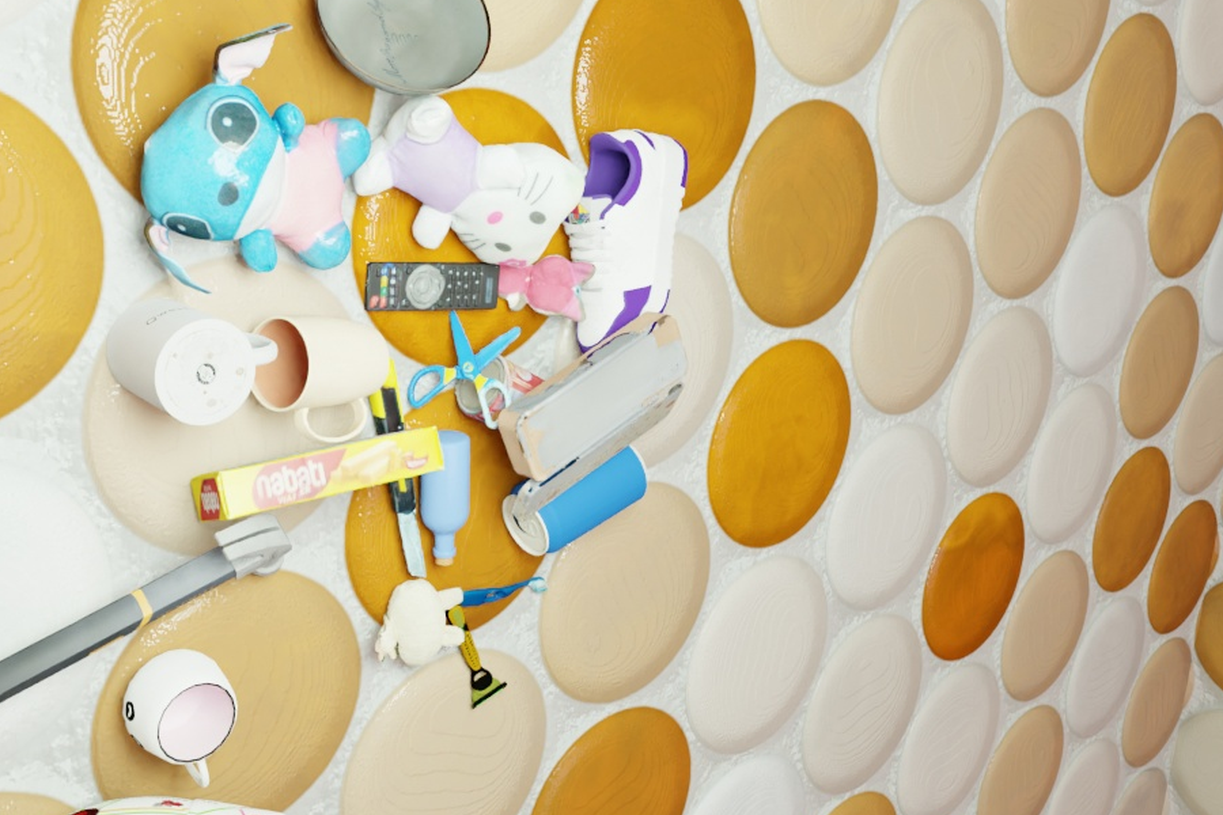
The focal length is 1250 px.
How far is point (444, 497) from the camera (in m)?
1.19
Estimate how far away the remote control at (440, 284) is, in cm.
116.6
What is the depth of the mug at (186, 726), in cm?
106.9
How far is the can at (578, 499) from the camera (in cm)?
129.7
